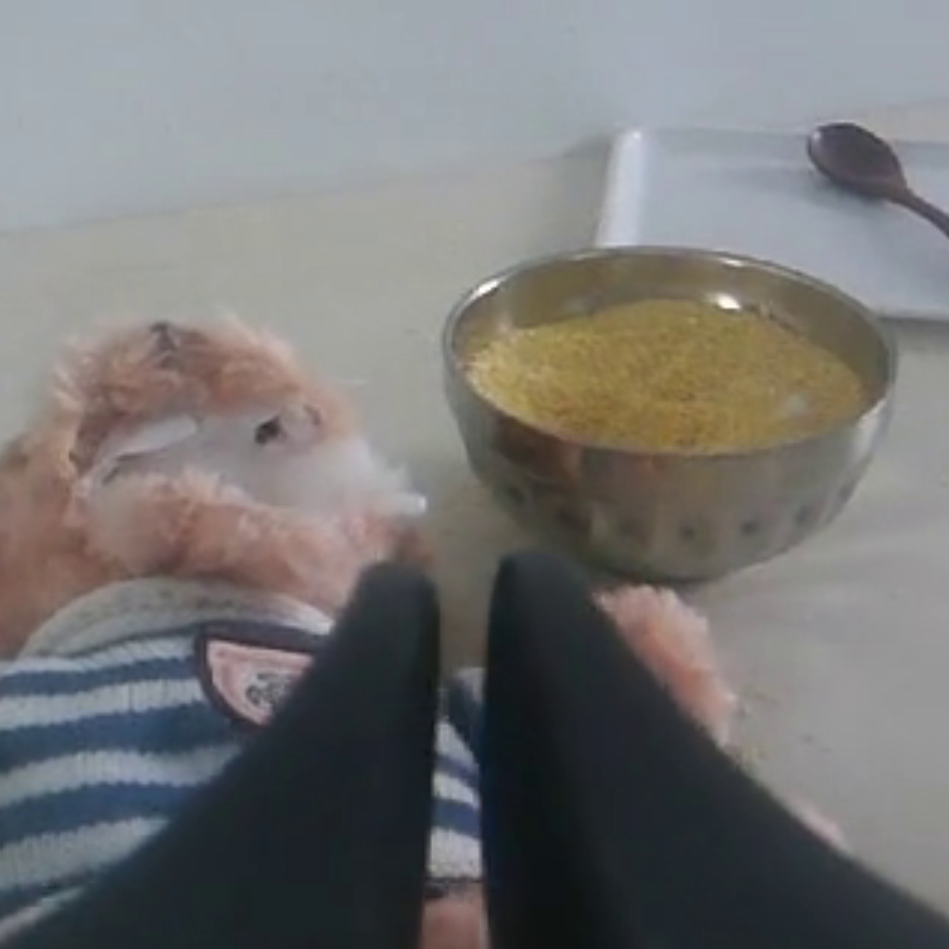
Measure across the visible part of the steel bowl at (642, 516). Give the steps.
Actual size ≈ 12.4 cm
Edge pixels: (453, 414), (887, 414)
Apparent size = 887 − 453 = 434 px
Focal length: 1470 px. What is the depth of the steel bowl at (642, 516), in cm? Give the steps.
Depth = focal length × actual size / apparent size = 1470 × 12.4 / 434 = 42.0 cm
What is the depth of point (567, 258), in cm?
50.8
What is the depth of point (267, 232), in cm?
68.3
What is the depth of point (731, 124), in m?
0.789
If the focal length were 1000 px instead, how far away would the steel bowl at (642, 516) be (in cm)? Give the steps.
Depth = focal length × actual size / apparent size = 1000 × 12.4 / 434 = 28.6 cm
